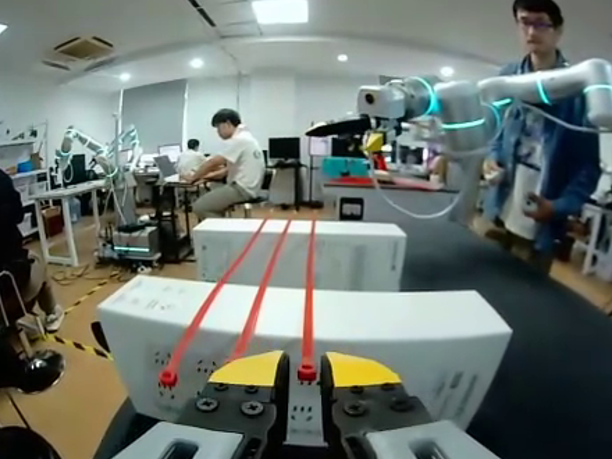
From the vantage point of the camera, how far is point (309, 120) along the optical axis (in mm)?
5060

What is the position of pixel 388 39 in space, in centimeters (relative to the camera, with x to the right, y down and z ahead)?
(112.6, -259.3, 330.7)

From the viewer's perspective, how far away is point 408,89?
22.10 inches

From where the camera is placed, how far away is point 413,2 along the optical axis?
221.3cm

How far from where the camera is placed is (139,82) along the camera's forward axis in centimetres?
450.1

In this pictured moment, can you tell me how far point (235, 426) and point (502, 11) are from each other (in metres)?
3.607

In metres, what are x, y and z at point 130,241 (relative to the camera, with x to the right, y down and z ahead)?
(-1.569, 0.109, 2.297)

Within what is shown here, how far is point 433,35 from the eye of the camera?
3.011 m

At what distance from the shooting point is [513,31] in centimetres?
224.8

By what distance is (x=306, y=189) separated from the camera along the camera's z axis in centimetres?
509.5

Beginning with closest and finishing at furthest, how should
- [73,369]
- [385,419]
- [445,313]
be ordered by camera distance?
[385,419] → [445,313] → [73,369]

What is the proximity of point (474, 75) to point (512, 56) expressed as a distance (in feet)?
3.285

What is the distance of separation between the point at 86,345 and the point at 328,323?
5.799ft

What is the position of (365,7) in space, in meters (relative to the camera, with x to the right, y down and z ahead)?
(0.637, -2.407, 2.486)

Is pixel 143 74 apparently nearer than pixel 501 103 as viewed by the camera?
No

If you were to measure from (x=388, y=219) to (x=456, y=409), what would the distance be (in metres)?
1.792

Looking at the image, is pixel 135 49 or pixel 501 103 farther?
pixel 135 49

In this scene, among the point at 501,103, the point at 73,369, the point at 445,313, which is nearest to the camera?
the point at 445,313

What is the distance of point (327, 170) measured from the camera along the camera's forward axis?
6.924 feet

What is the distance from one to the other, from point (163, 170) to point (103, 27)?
208.2 cm

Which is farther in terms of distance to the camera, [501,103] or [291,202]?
[291,202]

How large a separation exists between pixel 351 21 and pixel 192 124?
3604 mm

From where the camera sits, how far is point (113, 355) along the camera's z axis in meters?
0.172
